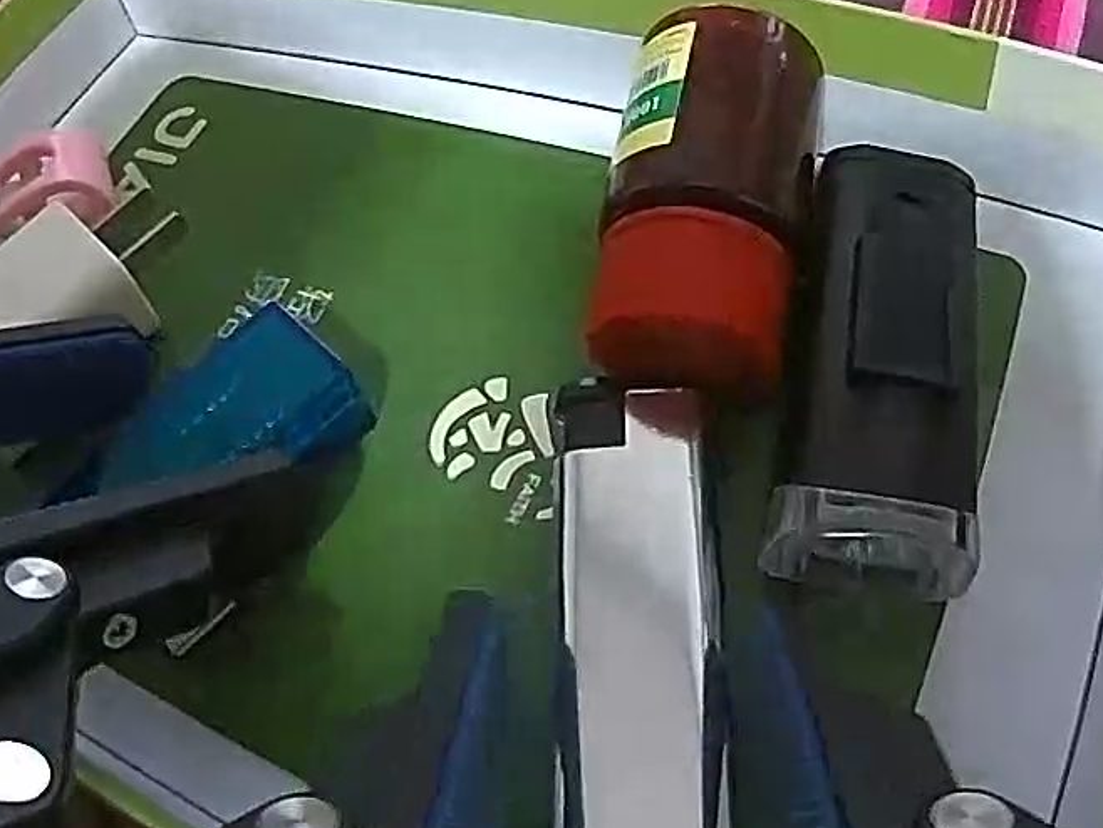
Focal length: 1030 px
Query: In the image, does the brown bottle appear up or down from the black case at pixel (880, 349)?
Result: up
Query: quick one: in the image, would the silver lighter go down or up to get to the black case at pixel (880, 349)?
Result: up
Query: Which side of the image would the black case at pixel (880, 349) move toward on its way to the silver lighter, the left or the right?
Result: left
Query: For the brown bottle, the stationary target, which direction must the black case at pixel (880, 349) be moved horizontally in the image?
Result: left
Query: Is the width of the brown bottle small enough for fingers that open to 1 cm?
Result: no
